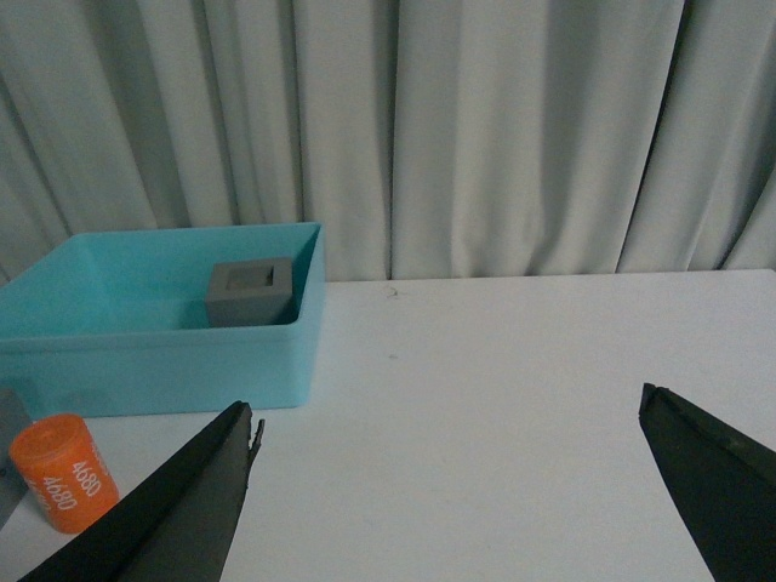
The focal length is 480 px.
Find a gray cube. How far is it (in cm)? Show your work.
Location: (249, 291)
Endpoints: (207, 297), (292, 289)
Size in pixels = √((292 − 207)² + (297 − 289)²) = 85 px
Actual size ≈ 8.7 cm
Depth = focal length × actual size / size in pixels = 480 × 8.7 / 85 = 49.1 cm
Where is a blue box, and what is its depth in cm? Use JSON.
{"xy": [127, 308], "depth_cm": 64.2}
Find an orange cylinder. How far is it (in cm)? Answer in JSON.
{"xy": [55, 454], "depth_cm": 32.8}
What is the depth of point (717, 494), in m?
0.080
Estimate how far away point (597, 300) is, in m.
0.630
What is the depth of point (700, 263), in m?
0.685
